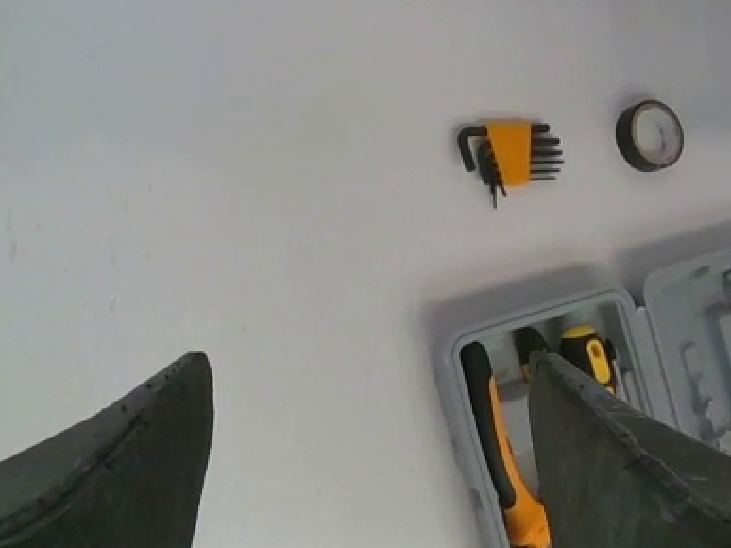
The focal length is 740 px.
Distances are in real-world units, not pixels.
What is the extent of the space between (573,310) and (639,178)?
107 millimetres

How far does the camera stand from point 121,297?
32.9cm

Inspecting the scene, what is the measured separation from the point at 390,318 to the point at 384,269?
25mm

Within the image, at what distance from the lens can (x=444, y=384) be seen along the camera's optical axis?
366 mm

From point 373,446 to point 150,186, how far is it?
0.537ft

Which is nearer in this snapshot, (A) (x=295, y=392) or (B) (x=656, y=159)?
(A) (x=295, y=392)

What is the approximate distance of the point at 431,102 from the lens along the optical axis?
0.398m

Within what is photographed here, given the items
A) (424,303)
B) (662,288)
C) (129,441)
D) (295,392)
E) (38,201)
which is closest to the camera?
(129,441)

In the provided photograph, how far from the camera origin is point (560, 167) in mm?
423

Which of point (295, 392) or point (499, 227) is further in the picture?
point (499, 227)

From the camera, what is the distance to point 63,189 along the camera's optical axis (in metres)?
0.325

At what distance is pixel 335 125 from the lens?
14.79 inches

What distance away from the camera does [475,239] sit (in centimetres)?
39.7

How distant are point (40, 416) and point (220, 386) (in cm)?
7.6

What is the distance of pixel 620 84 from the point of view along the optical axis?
447 millimetres

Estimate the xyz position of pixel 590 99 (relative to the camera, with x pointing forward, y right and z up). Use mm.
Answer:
(438, 135, 105)

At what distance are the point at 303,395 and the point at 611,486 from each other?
0.870 feet

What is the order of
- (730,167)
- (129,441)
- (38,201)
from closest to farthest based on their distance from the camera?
(129,441) → (38,201) → (730,167)

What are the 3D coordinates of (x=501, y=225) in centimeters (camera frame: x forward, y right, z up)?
(40.4, 7.5, 2.7)

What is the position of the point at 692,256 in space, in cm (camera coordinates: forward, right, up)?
(45.2, 20.3, 1.1)

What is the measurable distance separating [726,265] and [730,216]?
0.047 meters

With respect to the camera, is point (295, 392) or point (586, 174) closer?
point (295, 392)

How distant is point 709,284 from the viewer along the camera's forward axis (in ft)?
1.453
